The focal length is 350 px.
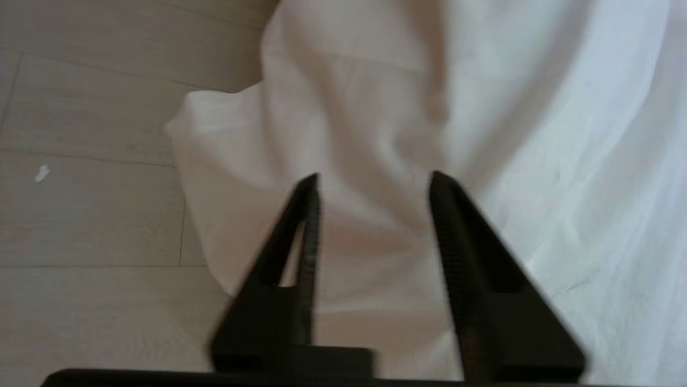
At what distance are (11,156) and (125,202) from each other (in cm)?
18.6

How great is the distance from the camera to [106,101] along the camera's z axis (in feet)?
2.217

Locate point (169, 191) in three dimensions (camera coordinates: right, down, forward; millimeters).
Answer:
(-341, -15, 674)

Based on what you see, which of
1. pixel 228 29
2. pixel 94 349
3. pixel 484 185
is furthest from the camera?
pixel 228 29

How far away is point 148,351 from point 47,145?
402 millimetres

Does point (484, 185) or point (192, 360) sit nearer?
point (484, 185)

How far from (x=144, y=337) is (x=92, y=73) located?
1.692 feet

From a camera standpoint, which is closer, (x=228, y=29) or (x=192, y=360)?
(x=192, y=360)

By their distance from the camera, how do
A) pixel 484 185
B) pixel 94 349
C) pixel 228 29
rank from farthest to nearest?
pixel 228 29, pixel 94 349, pixel 484 185

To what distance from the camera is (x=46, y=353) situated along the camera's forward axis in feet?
1.727

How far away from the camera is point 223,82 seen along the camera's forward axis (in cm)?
79.7

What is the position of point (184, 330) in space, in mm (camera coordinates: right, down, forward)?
(-284, 235, 615)

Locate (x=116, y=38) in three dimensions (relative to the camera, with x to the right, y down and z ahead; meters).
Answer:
(-0.480, -0.336, 0.724)

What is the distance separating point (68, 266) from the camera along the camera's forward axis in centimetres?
57.0

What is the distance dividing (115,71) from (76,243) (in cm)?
35.4

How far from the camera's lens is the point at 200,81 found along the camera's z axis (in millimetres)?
774

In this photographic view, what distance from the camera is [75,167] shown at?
61.7 cm

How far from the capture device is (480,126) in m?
0.147

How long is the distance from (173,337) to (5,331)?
228mm

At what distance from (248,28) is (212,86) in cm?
20.8

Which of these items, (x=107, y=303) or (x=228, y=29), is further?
(x=228, y=29)

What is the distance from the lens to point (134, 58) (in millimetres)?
728

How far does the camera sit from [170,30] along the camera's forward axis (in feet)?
2.571
